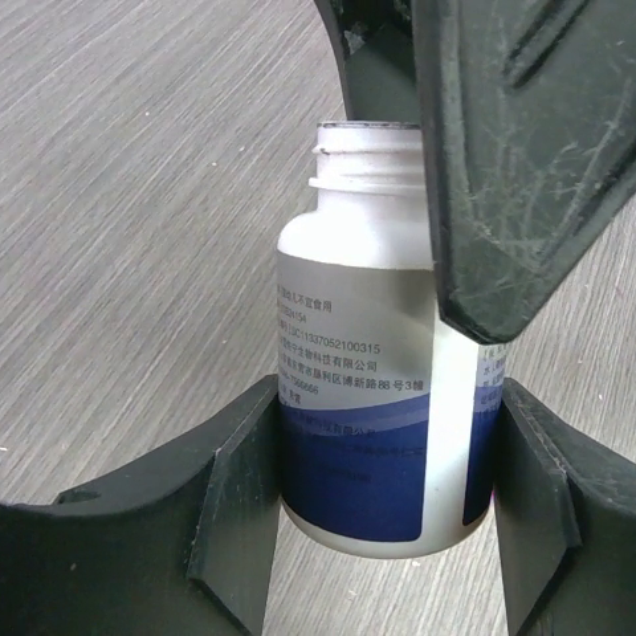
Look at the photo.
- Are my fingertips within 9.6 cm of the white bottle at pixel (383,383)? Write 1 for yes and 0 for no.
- 1
